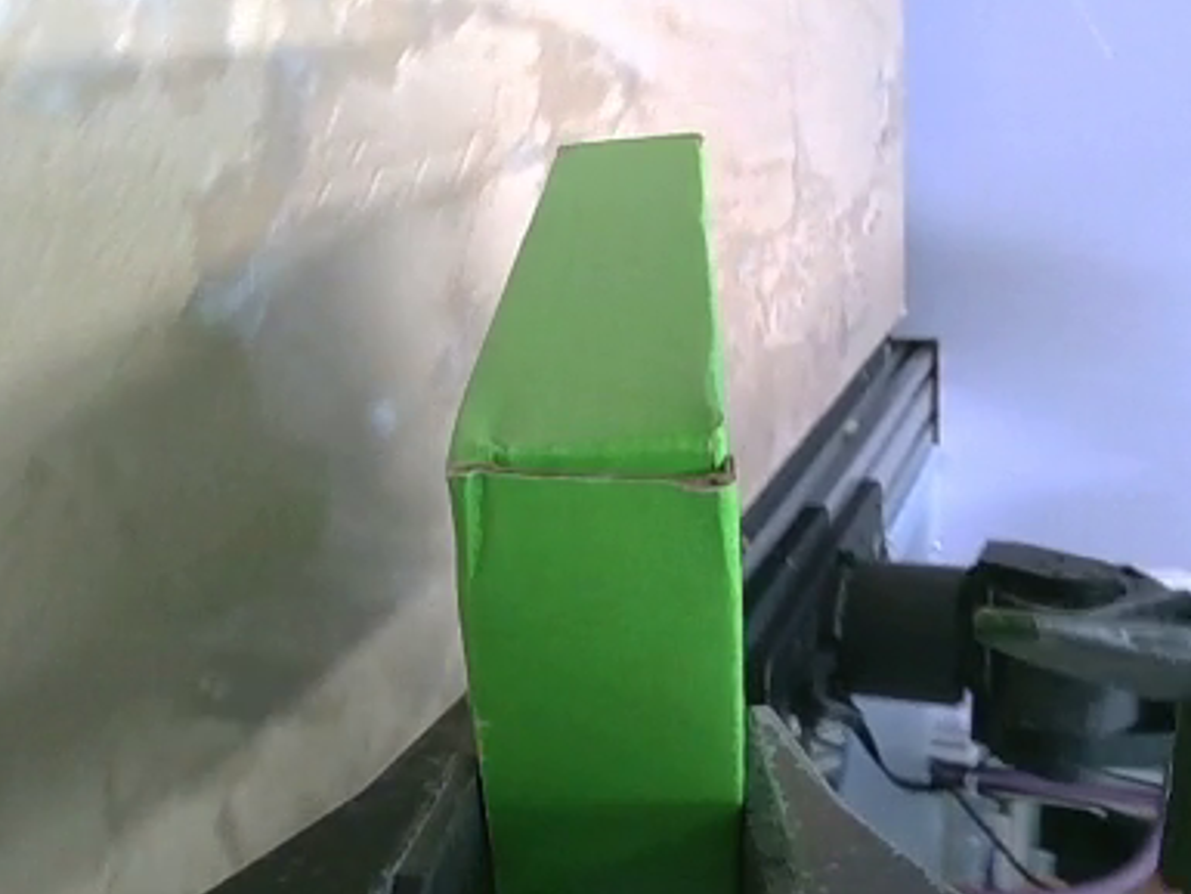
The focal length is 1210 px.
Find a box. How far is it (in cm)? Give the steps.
Location: (601, 694)
Edge pixels: (465, 646), (739, 626)
Size in pixels = sqrt((739 - 465)^2 + (646 - 626)^2) = 275 px
Actual size: about 2.4 cm
Distance from the camera = focal length * actual size / size in pixels = 1210 * 2.4 / 275 = 10.6 cm
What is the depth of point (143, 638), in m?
0.18
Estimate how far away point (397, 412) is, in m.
0.24
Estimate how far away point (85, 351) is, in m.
0.17
